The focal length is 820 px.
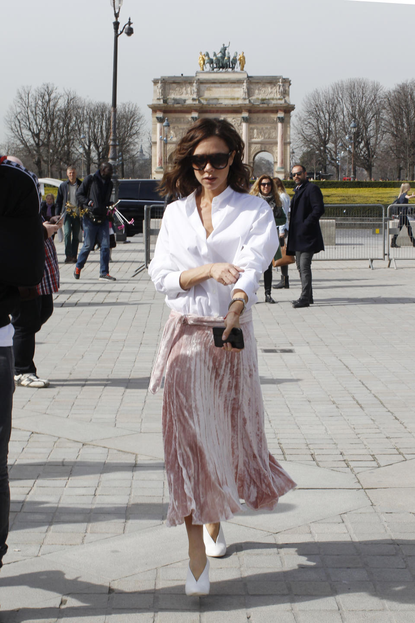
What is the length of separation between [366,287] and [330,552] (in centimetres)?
1046

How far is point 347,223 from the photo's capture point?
1772 cm

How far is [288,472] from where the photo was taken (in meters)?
4.44

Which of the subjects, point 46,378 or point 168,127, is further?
point 168,127

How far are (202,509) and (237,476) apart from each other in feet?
0.80

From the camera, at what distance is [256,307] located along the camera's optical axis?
37.0ft

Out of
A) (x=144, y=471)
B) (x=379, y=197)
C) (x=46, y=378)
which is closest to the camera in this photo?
(x=144, y=471)

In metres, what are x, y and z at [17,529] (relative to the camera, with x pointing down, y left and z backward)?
(0.98, 0.86, -3.70)

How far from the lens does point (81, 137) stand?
252 feet

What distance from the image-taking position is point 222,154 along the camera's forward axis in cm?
320

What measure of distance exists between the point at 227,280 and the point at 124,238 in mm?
22148

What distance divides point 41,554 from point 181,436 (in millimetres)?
873

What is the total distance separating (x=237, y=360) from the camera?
3170 millimetres

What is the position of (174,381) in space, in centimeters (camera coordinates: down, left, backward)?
(27, 13, -312)

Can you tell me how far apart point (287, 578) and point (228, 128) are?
1.79 meters

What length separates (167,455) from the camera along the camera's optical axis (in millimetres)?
3131

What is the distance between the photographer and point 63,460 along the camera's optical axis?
15.3ft

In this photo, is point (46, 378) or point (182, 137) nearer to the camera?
point (182, 137)

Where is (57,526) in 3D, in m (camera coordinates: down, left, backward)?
(0.98, 0.68, -3.73)

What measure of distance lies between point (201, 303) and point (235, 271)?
262mm

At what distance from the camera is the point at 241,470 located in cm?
324

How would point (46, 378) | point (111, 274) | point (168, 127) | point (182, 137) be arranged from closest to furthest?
point (182, 137), point (46, 378), point (111, 274), point (168, 127)
